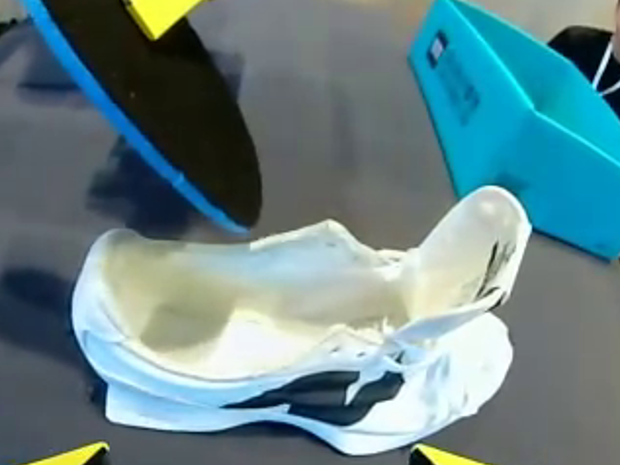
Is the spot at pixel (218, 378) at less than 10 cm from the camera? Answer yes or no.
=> No.
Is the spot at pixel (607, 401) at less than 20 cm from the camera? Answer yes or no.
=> No.
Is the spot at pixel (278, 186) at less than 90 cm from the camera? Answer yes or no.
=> Yes.
